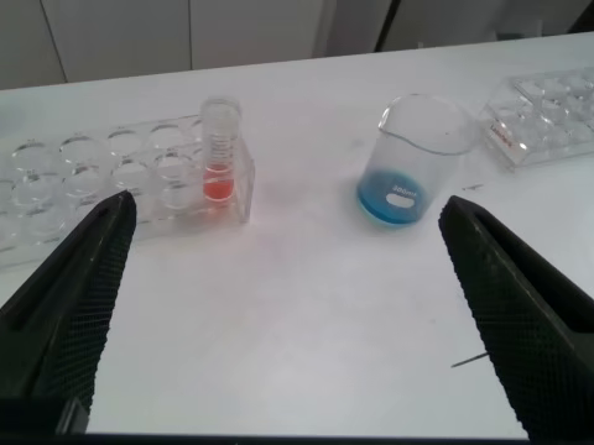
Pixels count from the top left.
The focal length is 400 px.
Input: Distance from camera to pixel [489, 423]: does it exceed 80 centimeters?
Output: No.
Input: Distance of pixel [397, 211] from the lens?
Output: 39.7 centimeters.
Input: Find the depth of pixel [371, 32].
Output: 127.9 centimeters.
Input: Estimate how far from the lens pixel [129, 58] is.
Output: 117.5 centimeters.
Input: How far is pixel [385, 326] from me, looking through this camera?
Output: 34.4 centimeters.
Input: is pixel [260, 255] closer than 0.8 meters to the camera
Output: Yes.
